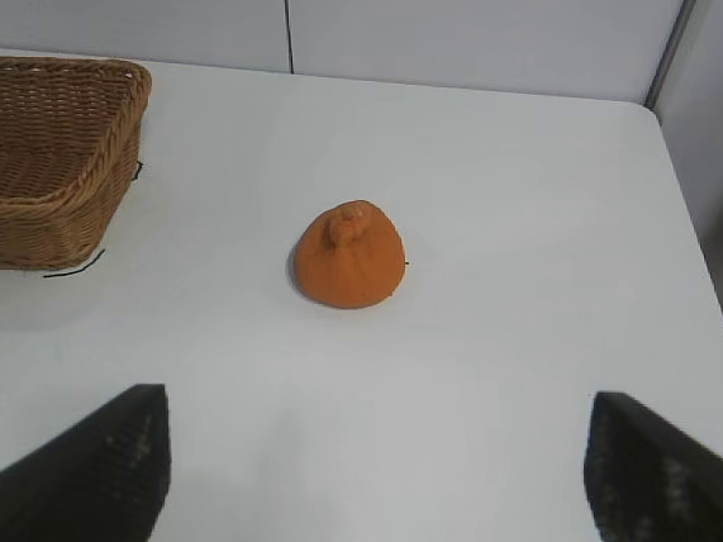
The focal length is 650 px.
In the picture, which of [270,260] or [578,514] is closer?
[578,514]

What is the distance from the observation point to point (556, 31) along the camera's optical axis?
62.6cm

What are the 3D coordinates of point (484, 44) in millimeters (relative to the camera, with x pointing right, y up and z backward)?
(123, 226, -647)

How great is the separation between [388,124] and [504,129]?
0.112 metres

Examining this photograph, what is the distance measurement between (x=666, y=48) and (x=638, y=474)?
2.057 ft

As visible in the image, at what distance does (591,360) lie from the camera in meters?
0.438

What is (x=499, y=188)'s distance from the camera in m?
0.561

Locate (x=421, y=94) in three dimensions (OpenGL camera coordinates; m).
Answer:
(0.061, 0.180, -0.660)

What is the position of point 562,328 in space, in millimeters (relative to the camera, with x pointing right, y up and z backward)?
(142, -41, -457)

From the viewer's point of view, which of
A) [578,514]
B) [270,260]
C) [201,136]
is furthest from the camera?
[201,136]

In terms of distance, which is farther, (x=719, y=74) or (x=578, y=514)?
(x=719, y=74)

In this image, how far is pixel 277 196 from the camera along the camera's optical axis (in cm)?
55.6

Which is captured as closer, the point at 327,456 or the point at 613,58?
the point at 327,456

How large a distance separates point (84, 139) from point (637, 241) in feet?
1.554

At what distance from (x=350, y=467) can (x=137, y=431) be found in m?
0.299

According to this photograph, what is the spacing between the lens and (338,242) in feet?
1.465

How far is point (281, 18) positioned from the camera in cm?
65.8

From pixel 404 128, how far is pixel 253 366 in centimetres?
29.4

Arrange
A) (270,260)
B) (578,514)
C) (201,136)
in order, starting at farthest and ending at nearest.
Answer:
(201,136) → (270,260) → (578,514)

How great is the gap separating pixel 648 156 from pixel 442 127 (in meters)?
0.189

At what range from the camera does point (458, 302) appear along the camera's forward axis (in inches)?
18.65

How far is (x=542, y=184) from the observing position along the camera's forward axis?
56.2 cm

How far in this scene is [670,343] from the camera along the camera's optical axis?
1.466 feet
